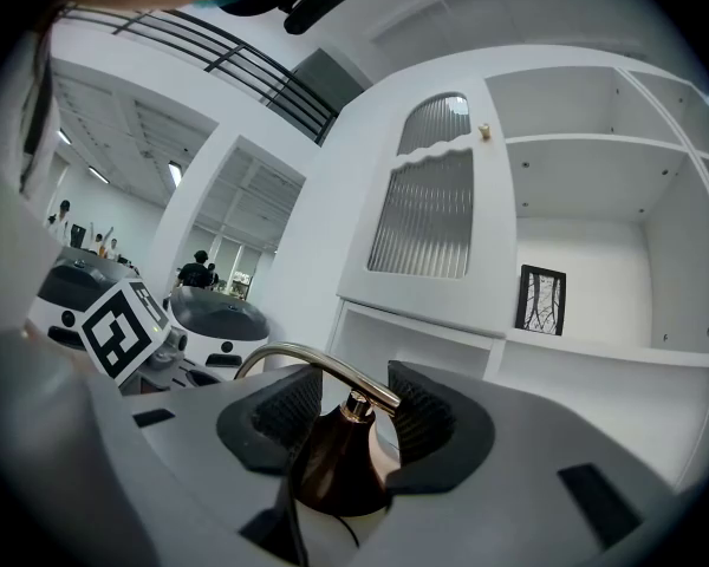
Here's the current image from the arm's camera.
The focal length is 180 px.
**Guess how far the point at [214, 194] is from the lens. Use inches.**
The distance between the lens and the point at [214, 194] is 90.9 inches.

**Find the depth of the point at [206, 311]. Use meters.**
The point at [206, 311] is at a depth of 0.628 meters.

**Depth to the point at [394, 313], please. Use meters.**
Relative to the camera, the point at [394, 313] sits at a depth of 0.283 meters.

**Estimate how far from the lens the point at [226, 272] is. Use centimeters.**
The point at [226, 272] appears at a camera distance of 527.6 centimeters.

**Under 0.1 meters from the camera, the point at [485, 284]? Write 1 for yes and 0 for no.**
0

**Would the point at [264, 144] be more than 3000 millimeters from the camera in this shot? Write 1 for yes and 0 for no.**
0

